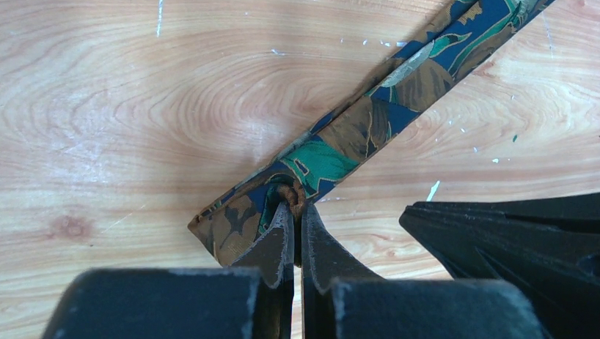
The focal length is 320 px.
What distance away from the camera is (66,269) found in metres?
0.143

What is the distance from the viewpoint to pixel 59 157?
0.439 ft

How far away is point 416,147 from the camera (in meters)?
0.210

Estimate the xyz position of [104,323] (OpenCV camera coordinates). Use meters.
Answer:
(-0.019, 0.015, 0.031)

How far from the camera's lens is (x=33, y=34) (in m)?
0.123

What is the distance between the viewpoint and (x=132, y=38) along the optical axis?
0.445 feet

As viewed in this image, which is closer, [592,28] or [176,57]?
[176,57]

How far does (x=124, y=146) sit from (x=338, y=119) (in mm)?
105

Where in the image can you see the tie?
(397, 105)

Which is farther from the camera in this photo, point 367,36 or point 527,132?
point 527,132

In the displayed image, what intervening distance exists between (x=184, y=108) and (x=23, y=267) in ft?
0.321

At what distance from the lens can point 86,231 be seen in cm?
14.3

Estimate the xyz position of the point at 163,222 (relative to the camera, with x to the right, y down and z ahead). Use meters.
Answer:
(-0.067, 0.026, 0.156)

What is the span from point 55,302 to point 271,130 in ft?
0.425

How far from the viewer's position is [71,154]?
0.444ft

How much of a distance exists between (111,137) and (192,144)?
35 millimetres

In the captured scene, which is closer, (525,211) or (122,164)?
(525,211)

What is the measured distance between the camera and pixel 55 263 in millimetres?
141
